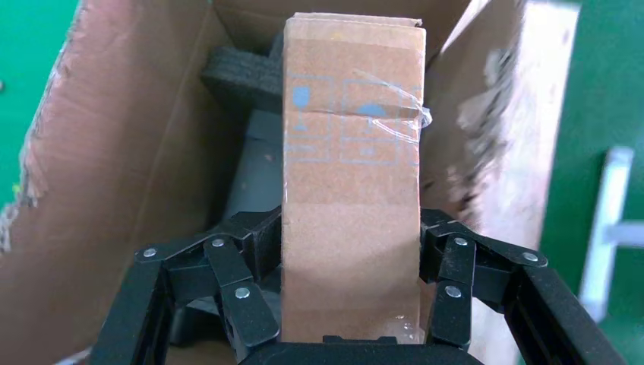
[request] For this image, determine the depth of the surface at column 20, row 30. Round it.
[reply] Roughly 48 cm from the viewpoint.
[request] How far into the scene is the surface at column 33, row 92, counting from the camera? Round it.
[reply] Roughly 47 cm.
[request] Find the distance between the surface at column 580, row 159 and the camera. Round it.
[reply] Looks like 48 cm.
